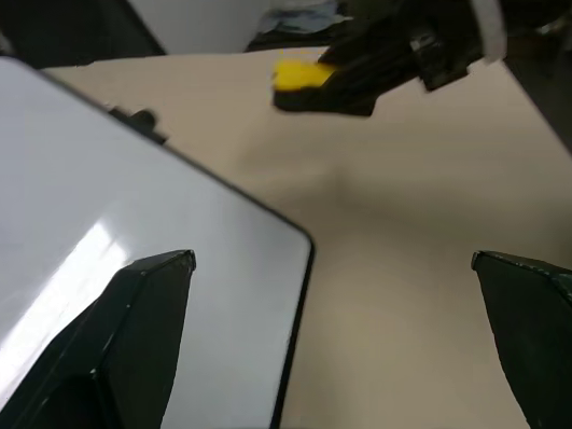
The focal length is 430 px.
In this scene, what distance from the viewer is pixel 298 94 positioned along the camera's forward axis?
0.852 feet

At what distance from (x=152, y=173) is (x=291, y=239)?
0.271ft

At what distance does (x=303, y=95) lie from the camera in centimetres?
26.0

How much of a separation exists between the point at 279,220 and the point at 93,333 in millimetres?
186

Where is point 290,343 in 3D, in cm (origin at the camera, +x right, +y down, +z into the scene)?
(0.2, 6.1, 19.9)

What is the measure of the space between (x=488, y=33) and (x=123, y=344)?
8.67 inches

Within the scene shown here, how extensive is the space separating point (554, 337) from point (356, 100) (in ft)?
0.680

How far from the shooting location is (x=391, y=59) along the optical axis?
0.750 feet

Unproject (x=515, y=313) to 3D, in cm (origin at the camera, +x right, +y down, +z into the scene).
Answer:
(4.6, 2.0, 8.3)

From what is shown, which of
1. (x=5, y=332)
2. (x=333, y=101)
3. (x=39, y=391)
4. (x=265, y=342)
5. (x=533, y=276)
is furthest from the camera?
(x=333, y=101)

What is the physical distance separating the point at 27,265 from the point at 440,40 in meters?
0.216

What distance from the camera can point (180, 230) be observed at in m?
0.208

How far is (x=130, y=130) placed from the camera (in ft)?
0.759

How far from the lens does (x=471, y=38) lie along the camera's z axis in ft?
0.697

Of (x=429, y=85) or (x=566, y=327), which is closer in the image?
(x=566, y=327)

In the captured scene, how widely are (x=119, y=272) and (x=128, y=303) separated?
11 millimetres

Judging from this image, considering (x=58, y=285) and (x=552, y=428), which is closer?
(x=552, y=428)

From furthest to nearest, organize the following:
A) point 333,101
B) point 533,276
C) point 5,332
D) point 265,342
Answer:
point 333,101, point 265,342, point 5,332, point 533,276

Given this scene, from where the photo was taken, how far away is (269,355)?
190mm

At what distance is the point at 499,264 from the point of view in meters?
0.091

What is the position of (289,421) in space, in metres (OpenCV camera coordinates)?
(0.001, 0.090, 0.180)

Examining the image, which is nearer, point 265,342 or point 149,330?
point 149,330

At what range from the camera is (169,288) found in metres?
0.087
